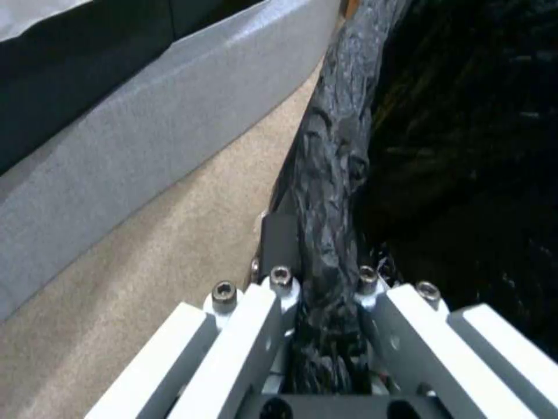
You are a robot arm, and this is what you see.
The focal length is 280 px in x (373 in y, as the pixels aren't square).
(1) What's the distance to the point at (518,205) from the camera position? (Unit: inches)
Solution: about 7.6 inches
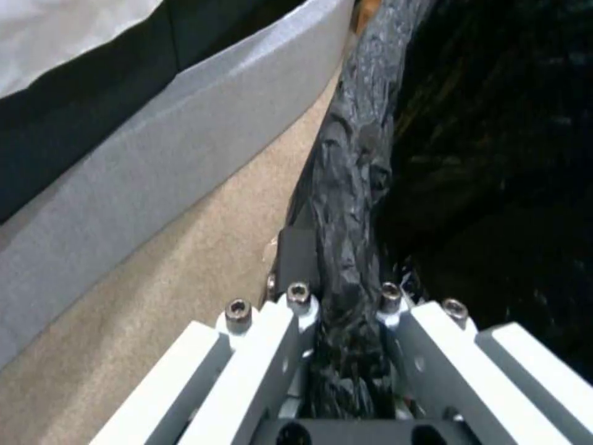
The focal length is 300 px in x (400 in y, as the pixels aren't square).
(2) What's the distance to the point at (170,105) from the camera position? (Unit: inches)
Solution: about 17.2 inches
